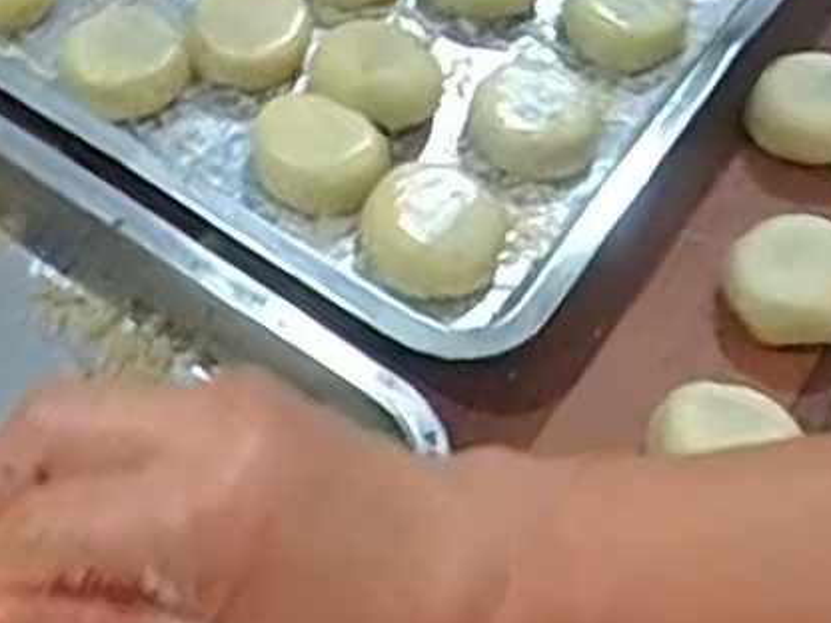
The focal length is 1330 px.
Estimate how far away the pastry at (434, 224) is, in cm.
53.4
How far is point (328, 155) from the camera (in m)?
0.537
